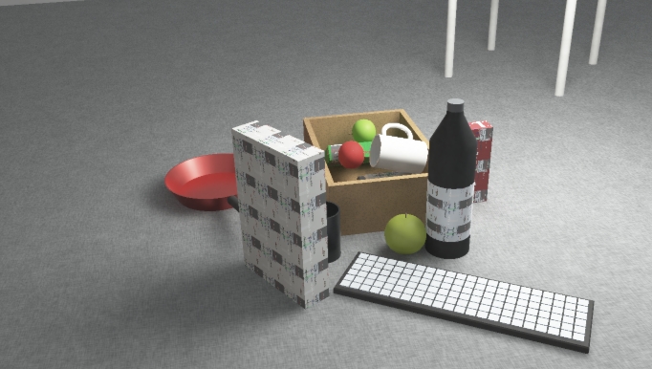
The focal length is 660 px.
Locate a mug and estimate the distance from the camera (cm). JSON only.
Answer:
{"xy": [398, 152], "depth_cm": 141.9}

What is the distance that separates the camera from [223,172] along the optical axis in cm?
165.8

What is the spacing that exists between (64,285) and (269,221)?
42.7cm

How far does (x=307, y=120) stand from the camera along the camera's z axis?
164.1 centimetres

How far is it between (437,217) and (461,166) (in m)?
0.117

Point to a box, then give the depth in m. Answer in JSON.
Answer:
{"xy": [283, 210], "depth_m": 1.117}

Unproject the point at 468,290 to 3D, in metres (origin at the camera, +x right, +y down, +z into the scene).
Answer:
(0.253, 0.187, 1.180)

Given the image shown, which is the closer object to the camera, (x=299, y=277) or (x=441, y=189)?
(x=299, y=277)

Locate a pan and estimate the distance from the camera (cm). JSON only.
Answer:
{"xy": [205, 183], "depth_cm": 161.0}

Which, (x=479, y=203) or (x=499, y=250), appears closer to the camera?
(x=499, y=250)

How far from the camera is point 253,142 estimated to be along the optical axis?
111.9 cm

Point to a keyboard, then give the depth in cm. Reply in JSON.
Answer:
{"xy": [470, 300], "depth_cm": 115.4}

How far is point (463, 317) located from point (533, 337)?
0.115 meters

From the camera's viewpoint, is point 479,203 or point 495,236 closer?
point 495,236

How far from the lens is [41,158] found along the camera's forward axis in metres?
1.778

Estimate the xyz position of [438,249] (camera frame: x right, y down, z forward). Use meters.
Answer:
(0.219, 0.126, 1.295)

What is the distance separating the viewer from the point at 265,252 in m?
1.215

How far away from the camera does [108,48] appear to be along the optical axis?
9.041ft

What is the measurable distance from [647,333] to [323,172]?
1.938 ft

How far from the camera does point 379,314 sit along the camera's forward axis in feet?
3.788

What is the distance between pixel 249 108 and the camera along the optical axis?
2068 millimetres
